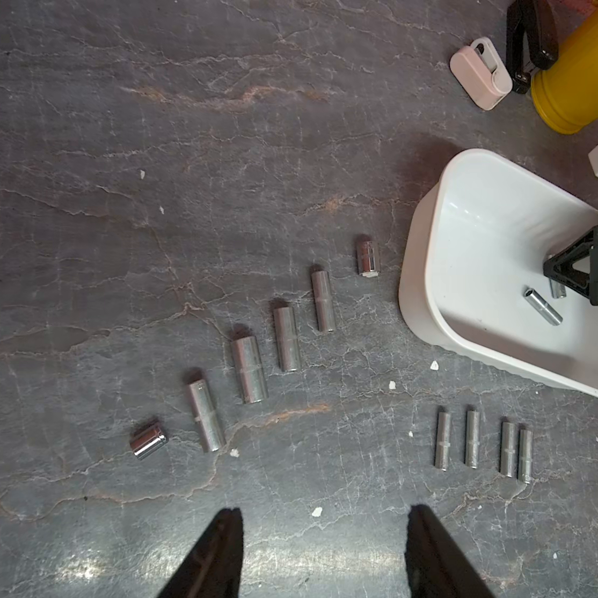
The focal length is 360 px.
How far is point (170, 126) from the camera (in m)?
0.290
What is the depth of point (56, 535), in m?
0.231
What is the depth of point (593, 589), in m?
0.366
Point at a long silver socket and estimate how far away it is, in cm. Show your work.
Position in the image: (542, 304)
Edge pixels: (525, 290), (560, 324)
Apparent size = √((560 − 525)² + (324 − 290)²) = 49 px
Actual size ≈ 5.4 cm
Depth = focal length × actual size / apparent size = 360 × 5.4 / 49 = 39.7 cm
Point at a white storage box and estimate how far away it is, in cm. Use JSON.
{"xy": [470, 234], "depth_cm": 37.1}
